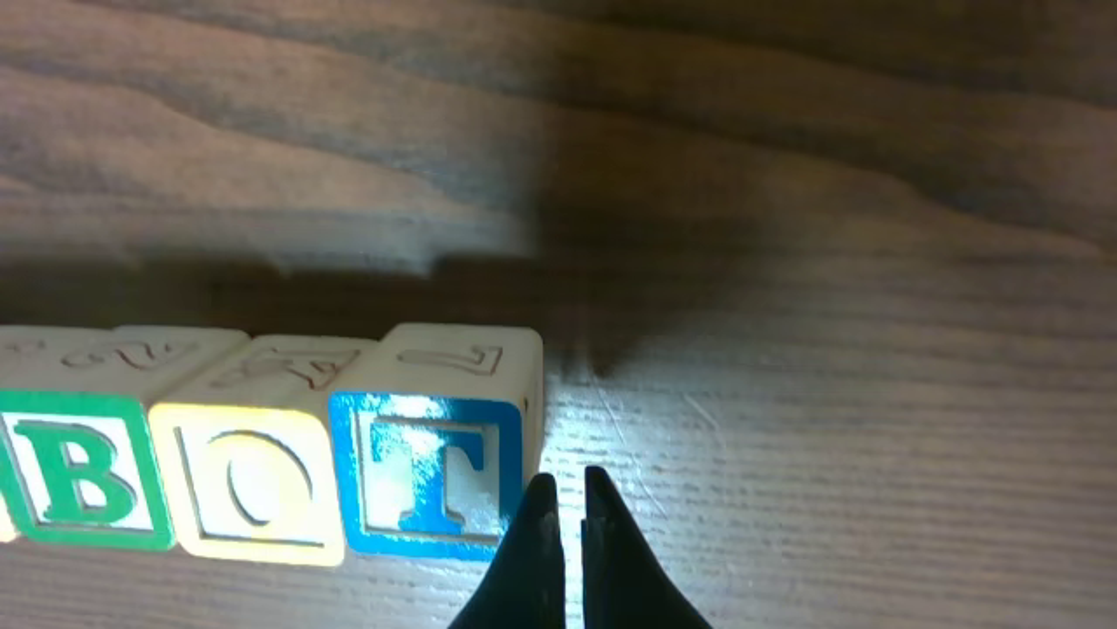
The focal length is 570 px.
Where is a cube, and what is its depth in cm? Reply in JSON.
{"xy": [437, 404], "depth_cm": 8.4}
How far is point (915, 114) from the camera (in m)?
0.094
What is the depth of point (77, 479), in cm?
9.4
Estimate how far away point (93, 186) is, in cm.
11.0
